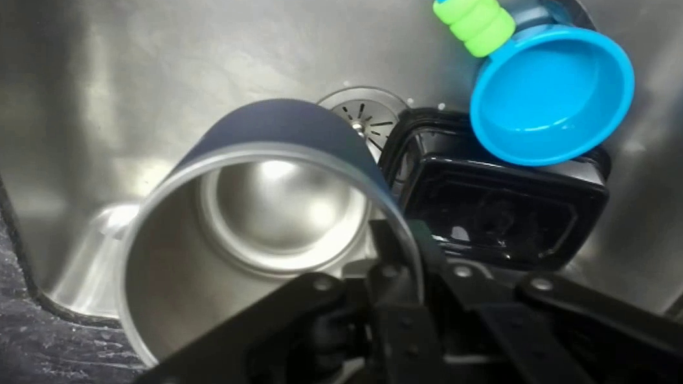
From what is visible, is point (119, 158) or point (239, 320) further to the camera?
point (119, 158)

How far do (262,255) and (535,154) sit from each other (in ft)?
0.989

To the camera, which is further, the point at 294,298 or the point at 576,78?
the point at 576,78

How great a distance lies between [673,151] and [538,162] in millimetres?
115

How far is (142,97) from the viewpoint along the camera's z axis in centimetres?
42.5

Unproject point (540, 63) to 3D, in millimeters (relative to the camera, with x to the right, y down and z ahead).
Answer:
(163, -106, 403)

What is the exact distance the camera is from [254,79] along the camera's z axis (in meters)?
0.422

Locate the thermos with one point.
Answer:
[289, 118]

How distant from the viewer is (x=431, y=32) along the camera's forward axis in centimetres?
39.9

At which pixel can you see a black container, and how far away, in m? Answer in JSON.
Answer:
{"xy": [497, 206], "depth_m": 0.458}

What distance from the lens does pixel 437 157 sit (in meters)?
0.430

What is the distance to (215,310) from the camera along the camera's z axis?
190 mm

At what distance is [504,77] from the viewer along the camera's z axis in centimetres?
40.8

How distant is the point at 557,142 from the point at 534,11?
0.115m

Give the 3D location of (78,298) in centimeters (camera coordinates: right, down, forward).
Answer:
(-25.6, 10.4, 44.9)

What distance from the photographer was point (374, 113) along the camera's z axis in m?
0.448

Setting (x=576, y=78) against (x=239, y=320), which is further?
(x=576, y=78)

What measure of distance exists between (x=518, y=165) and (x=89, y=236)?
0.427 meters

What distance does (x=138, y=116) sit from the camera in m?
0.435
